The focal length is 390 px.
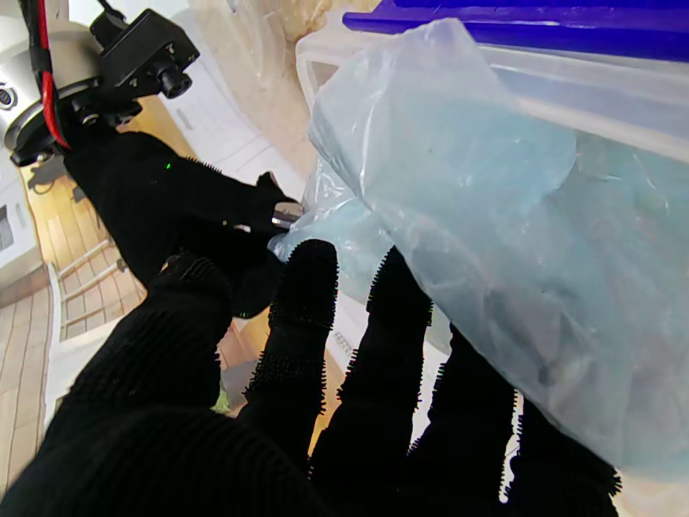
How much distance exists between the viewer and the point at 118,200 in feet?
0.647

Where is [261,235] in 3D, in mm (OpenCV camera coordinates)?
(-42, -12, 198)

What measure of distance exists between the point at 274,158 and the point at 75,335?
1.428 ft

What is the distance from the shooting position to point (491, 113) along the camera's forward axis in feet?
0.323

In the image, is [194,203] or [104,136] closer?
[194,203]

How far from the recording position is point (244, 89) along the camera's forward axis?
727mm

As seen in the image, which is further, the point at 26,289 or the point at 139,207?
the point at 26,289

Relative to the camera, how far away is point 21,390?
1.662 ft

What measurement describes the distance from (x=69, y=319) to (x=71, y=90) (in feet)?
1.723

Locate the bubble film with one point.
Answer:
(509, 252)

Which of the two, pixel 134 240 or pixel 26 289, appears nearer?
pixel 134 240

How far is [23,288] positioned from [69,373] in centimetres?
27.1

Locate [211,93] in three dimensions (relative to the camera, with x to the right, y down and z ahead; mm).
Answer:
(-299, -369, 896)

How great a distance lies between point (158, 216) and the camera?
0.632 feet

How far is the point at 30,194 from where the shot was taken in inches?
31.58

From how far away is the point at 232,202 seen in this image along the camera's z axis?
7.59 inches

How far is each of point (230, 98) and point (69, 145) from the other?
2.383 ft

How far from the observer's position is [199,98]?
0.900 meters
